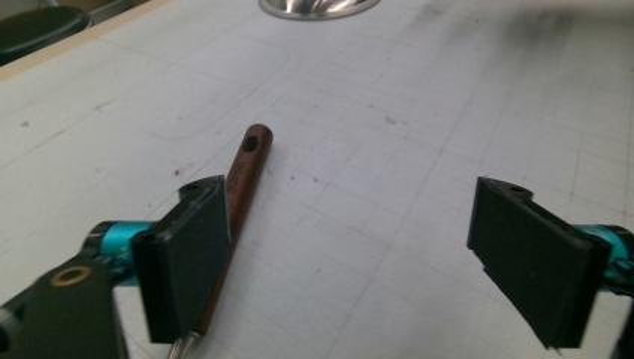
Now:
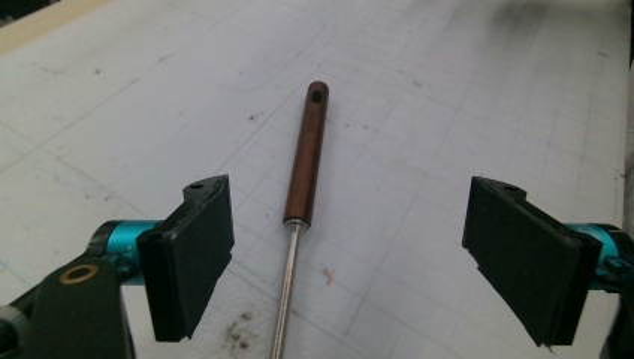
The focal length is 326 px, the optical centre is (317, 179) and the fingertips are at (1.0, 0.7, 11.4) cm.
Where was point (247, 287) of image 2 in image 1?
out of view
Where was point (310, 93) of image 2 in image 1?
[244, 140]
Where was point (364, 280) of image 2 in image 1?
out of view
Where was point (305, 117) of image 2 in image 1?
[231, 171]
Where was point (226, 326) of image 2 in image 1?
out of view
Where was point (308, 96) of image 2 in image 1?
[242, 144]
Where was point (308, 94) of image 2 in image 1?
[242, 142]
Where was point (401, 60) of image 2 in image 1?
[373, 93]
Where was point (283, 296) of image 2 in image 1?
out of view
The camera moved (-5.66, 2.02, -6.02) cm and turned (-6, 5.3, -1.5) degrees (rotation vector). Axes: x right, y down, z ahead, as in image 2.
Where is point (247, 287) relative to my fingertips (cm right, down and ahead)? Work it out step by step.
Match in image 1: out of view, so can't triangulate
Depth: about 18.2 cm
Right of the camera = (x - centre x) * depth / focal length = (247 - 317) * 18.2 / 326 = -3.9 cm
Down from the camera = (y - centre y) * depth / focal length = (287 - 179) * 18.2 / 326 = 6.0 cm
From the fingertips = (right, down, depth) - fingertips = (-3.9, 6.0, 18.2) - (1.0, 0.7, 11.4) = (-4.9, 5.3, 6.8) cm
Between the fingers? no
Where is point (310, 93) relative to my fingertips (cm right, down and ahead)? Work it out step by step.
Match in image 1: (244, 140)
Lens distortion: small
With the camera's turn undone = (244, 140) rotated by (6, -5.3, 1.5) degrees = (211, 101)
Disparity in x = 211 - 310 = -99 px
Pixels from centre = 211 - 317 = -106 px
Depth = (focal length * move right - pixels from centre * move ahead) / disparity = (326 * (-5.66) - (-106) * (-6.02)) / (-99) = (-1845.16 - 638.12) / (-99) = -2483.28 / (-99) = 25.1 cm
Right of the camera = (x - centre x) * depth / focal length = (310 - 317) * 25.1 / 326 = -0.5 cm
Down from the camera = (y - centre y) * depth / focal length = (93 - 179) * 25.1 / 326 = -6.6 cm
From the fingertips = (right, down, depth) - fingertips = (-0.5, -6.6, 25.1) - (1.0, 0.7, 11.4) = (-1.5, -7.3, 13.7) cm
Between the fingers? no
